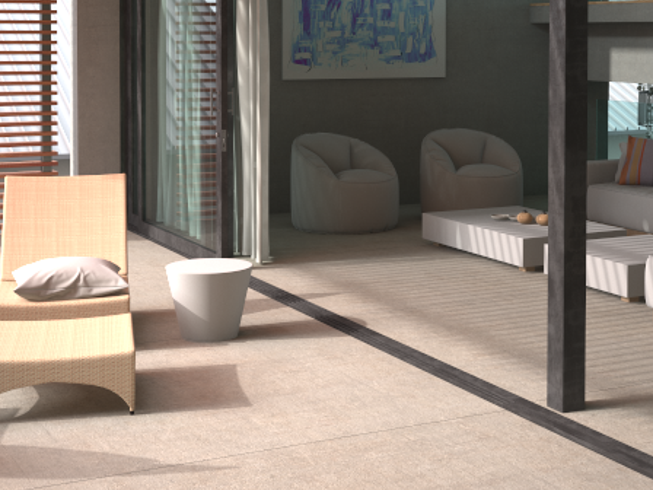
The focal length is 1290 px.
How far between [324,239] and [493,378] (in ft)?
14.1

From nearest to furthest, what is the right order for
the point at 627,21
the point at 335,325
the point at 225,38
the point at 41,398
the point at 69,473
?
the point at 69,473, the point at 41,398, the point at 335,325, the point at 225,38, the point at 627,21

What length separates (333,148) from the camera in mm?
11148

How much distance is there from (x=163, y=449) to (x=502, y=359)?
1997 mm

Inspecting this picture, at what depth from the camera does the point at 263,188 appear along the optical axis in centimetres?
939

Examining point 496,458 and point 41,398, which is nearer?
point 496,458

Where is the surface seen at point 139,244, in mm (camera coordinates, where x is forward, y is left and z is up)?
(10474, 1479, 20)

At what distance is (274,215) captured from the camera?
11.9 metres

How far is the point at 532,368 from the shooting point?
6.47m

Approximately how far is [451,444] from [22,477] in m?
1.68

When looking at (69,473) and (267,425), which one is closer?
(69,473)

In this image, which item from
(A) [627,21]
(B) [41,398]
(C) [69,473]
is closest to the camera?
(C) [69,473]

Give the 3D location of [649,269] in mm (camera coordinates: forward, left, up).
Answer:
(7298, -1838, -141)

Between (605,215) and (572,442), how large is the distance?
5.35 meters

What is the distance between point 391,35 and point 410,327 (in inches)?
212

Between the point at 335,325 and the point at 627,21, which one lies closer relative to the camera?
the point at 335,325

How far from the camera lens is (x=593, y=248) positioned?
27.7ft

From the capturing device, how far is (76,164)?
36.8ft

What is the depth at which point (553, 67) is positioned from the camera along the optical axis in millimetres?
5555

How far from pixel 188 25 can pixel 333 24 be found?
263 cm

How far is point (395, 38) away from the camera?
12.2 metres

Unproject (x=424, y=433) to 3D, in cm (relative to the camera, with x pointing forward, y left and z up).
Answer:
(554, -42, -79)

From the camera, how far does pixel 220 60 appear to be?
8.92m
